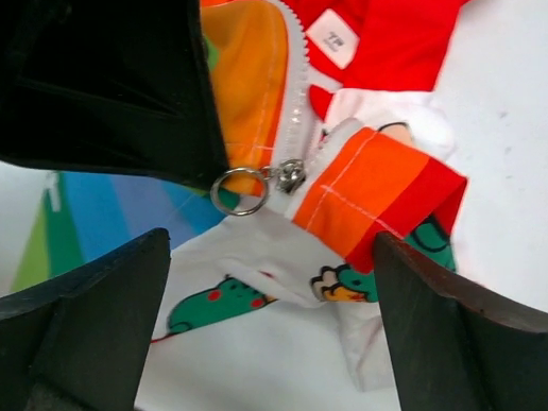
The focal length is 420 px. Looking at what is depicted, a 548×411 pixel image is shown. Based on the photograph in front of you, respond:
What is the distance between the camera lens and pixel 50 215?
0.938 feet

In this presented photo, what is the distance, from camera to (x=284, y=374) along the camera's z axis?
34.1 centimetres

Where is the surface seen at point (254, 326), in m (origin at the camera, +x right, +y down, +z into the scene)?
(-0.015, 0.096, 0.337)

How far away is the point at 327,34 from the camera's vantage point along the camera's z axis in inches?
14.54

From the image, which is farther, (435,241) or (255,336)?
(255,336)

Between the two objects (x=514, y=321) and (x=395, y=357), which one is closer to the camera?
(x=514, y=321)

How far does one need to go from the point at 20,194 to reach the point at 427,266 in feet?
0.959

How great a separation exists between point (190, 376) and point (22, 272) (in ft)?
0.464

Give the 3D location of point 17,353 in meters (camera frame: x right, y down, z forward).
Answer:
(-0.041, 0.024, 0.069)

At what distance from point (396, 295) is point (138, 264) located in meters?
0.074

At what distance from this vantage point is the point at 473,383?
7.0 centimetres

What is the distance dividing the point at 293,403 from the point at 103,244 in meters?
0.199

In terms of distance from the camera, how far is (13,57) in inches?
3.32

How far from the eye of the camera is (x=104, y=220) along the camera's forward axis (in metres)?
0.261

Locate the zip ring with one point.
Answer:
(239, 191)

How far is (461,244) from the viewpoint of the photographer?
1.303ft

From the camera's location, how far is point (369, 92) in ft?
1.178
